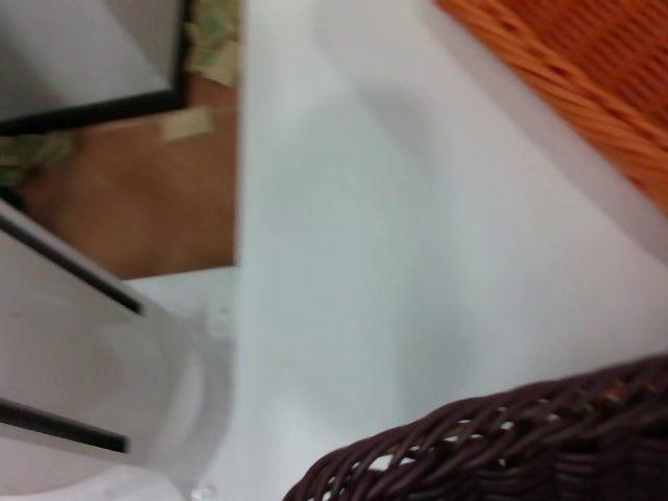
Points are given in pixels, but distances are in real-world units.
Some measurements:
distance from point [304, 194] to point [604, 218] is roughly 15 cm
The picture puts point [304, 194] at a depth of 34 cm.
Along the camera's viewing axis, point [94, 182] is 108 cm out.
From where the picture was taken, point [604, 218] is about 29 cm away.
